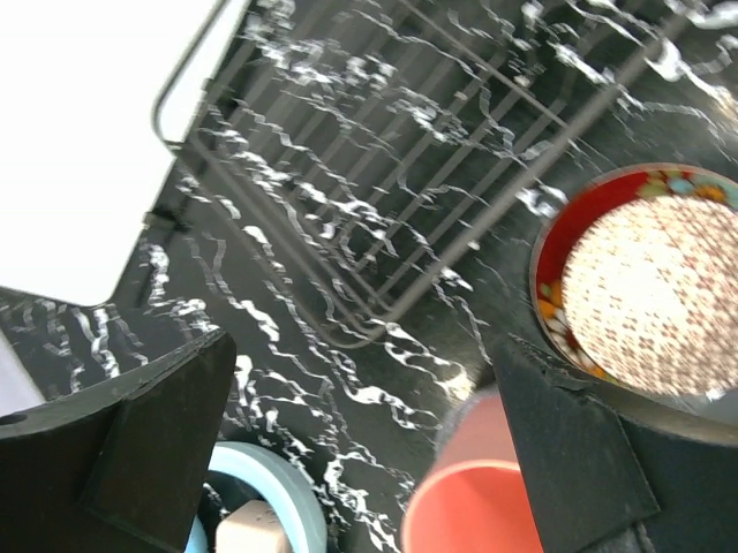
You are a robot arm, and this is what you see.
Suppose the picture is shown in a mirror. Does the red floral plate at (634, 183) then appear on the right?
a) yes
b) no

b

Which border of the image, right or left, is farther from the red floral plate at (634, 183)?
a) left
b) right

a

